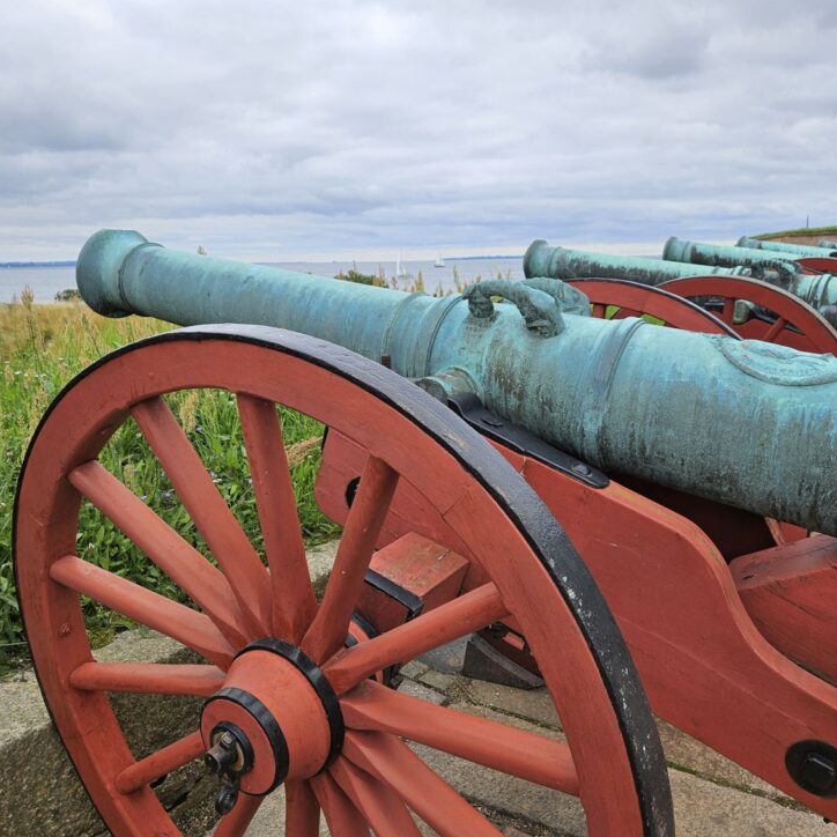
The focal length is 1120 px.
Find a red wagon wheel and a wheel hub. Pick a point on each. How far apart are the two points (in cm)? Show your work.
Red wagon wheel: pixel (777, 309), depth ≈ 460.2 cm
Wheel hub: pixel (271, 721), depth ≈ 183.2 cm
Offset in the image plane ≈ 188.8 cm
Depth offset = 460.2 - 183.2 = 277.0 cm
Straight-line distance = √(offset in the image plane² + depth offset²) = √(188.8² + 277.0²) = 335.2 cm
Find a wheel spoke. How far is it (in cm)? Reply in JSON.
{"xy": [279, 519], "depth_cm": 192.7}
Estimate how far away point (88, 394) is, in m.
2.02
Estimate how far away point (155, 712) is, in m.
2.64
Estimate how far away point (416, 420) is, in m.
1.71
